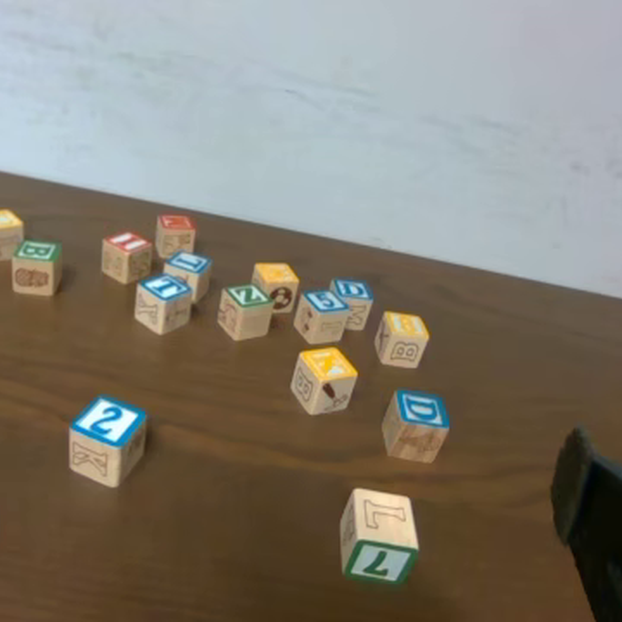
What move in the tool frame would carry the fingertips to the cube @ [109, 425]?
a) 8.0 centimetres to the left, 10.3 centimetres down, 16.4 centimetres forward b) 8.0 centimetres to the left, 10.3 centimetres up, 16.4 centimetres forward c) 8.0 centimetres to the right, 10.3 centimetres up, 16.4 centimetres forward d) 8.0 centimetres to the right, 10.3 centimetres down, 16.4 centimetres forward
a)
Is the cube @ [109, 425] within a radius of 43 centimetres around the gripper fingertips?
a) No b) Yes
b)
